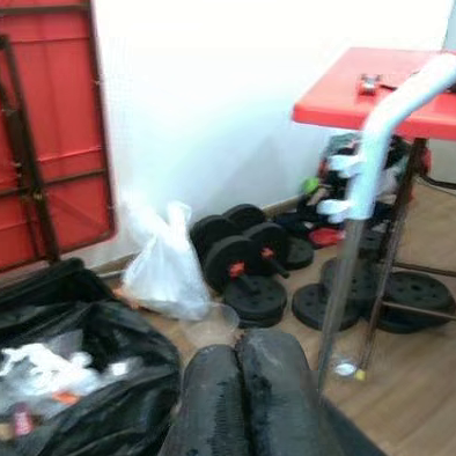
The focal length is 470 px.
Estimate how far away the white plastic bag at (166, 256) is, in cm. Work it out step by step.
Real size: about 28.3 cm
Opposite edges: (166, 221), (166, 314)
Apparent size = 314 - 221 = 93 px
Depth = focal length * real size / apparent size = 470 * 28.3 / 93 = 143.0 cm
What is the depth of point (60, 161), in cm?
127.5
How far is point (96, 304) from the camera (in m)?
1.059
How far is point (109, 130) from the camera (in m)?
1.391
